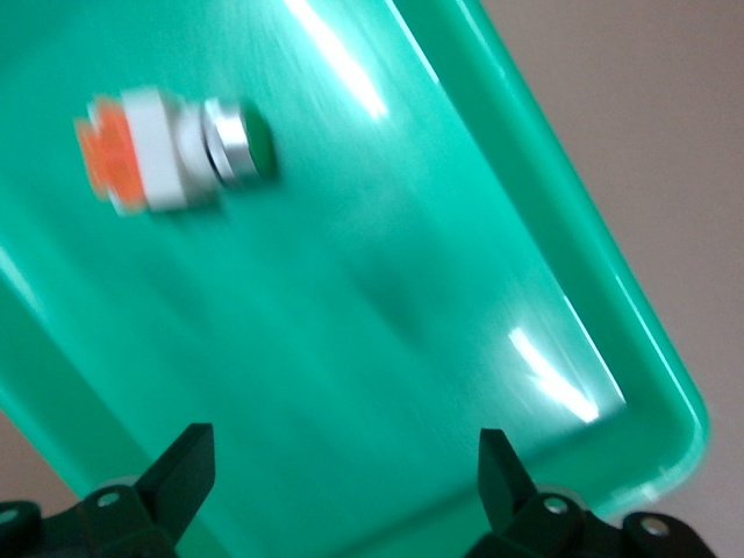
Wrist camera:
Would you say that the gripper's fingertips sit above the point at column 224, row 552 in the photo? Yes
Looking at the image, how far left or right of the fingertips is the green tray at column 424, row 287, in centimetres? Right: 3.2 cm
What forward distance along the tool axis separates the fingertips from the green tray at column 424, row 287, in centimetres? 3.9 cm
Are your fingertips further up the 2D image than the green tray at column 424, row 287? No
